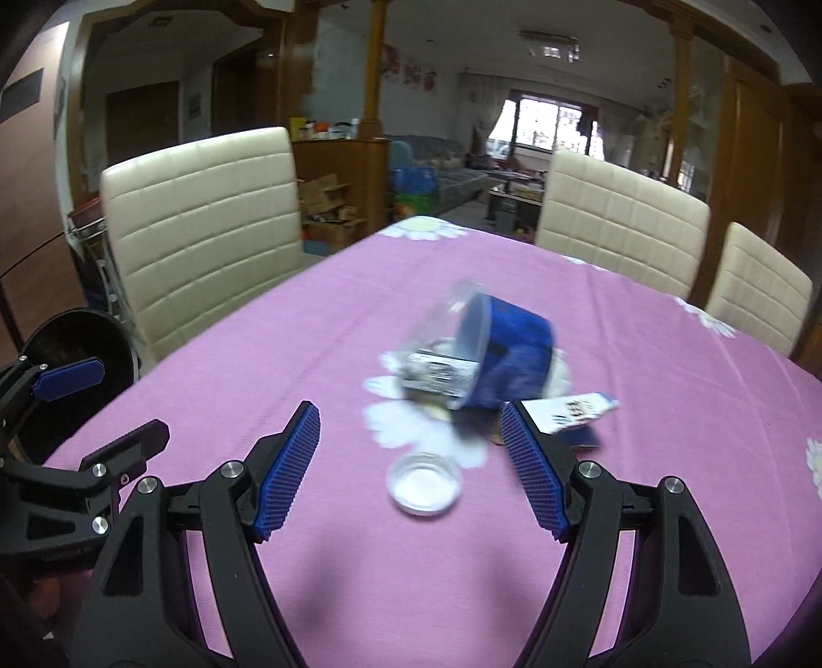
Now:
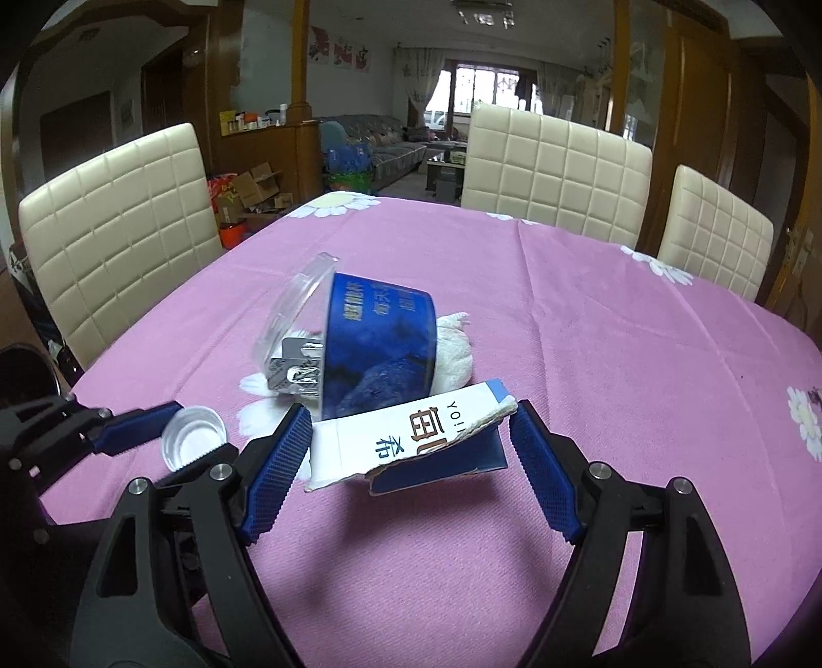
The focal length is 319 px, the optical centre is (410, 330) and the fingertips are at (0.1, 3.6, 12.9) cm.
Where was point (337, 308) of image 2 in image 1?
[494, 328]
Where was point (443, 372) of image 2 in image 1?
[554, 385]
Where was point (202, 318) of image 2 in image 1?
[319, 318]
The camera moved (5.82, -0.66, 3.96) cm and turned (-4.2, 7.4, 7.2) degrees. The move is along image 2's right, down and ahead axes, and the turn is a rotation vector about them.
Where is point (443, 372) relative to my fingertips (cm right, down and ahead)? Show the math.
Same point in image 1: (554, 385)
Lens distortion: too large to triangulate
Depth ≈ 18.1 cm
Right of the camera = (x - centre x) × depth / focal length = (443 - 410) × 18.1 / 319 = 1.9 cm
Down from the camera = (y - centre y) × depth / focal length = (372 - 330) × 18.1 / 319 = 2.4 cm
From the fingertips = (right, down, depth) - fingertips = (1.9, 2.4, 18.1) - (0.1, 3.6, 12.9) = (1.8, -1.2, 5.2) cm
Would the fingertips close on that exact spot? no
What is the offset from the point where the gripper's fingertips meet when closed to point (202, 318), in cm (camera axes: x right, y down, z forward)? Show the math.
Same point in image 1: (319, 318)
Lens distortion: too large to triangulate
Depth ≈ 24.9 cm
Right of the camera ≈ -19.3 cm
Down from the camera ≈ -1.1 cm
From the fingertips = (right, down, depth) - fingertips = (-19.3, -1.1, 24.9) - (0.1, 3.6, 12.9) = (-19.4, -4.7, 12.0) cm
Would the fingertips close on that exact spot? no
